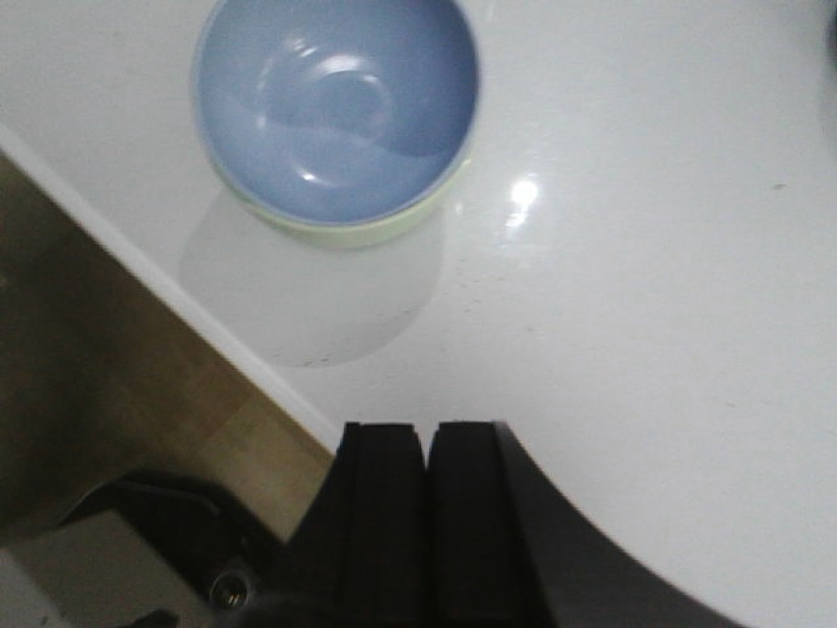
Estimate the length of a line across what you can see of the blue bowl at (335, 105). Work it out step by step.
True size ≈ 12.9 cm
Edge pixels: (196, 113), (474, 113)
Apparent size = 474 − 196 = 278 px
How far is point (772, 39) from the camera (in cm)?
41.7
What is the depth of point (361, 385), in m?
0.326
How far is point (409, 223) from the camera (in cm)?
30.9
